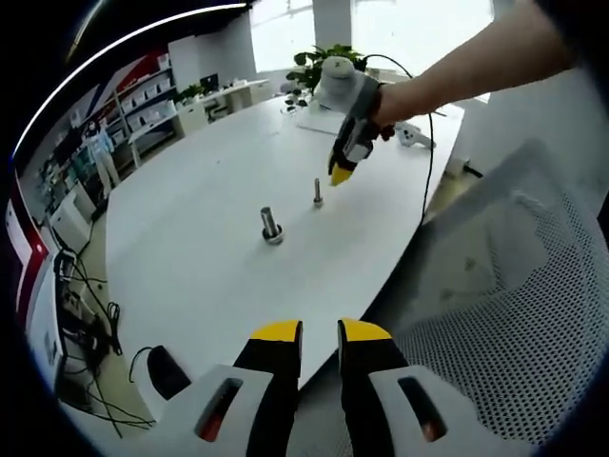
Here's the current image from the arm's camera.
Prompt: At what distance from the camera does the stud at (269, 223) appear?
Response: It's roughly 31.4 centimeters from the lens.

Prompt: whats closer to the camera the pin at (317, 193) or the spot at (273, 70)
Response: The pin at (317, 193) is closest.

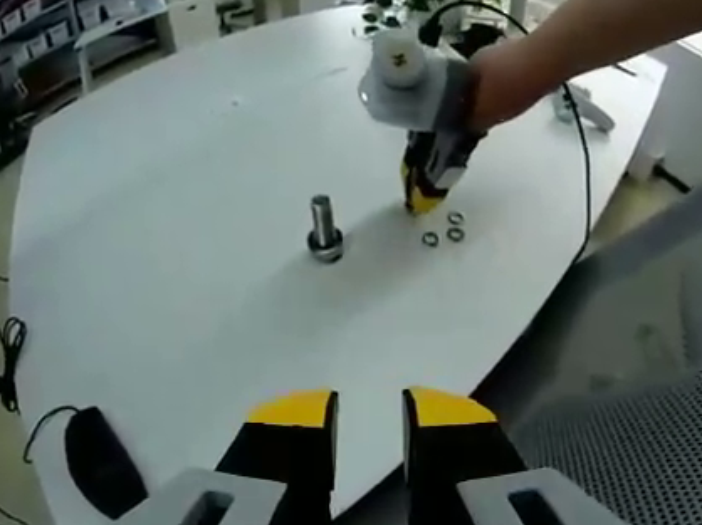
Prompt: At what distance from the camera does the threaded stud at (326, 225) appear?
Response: It's roughly 32.6 centimeters from the lens.

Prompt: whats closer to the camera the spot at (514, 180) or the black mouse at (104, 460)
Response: The black mouse at (104, 460) is closest.

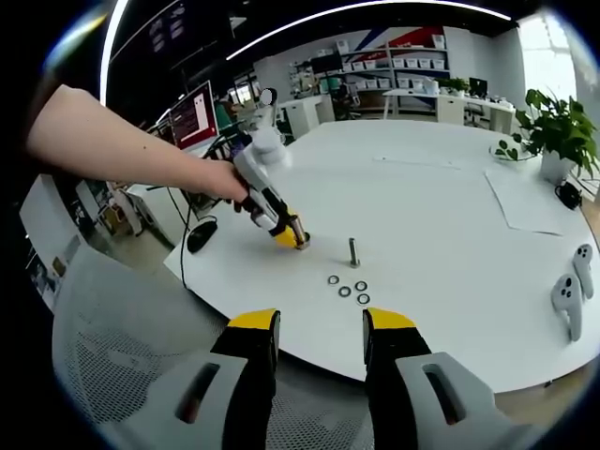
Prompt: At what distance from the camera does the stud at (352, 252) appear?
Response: It's roughly 29.9 centimeters from the lens.

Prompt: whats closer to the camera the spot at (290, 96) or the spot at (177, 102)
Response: The spot at (177, 102) is closest.

